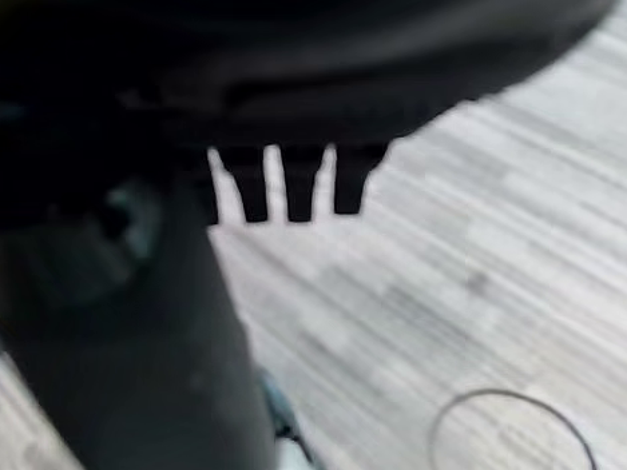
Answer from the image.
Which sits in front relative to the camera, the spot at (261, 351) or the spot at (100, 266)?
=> The spot at (100, 266).
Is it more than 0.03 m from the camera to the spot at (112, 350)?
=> yes
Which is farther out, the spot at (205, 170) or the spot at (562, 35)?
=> The spot at (205, 170) is further away.
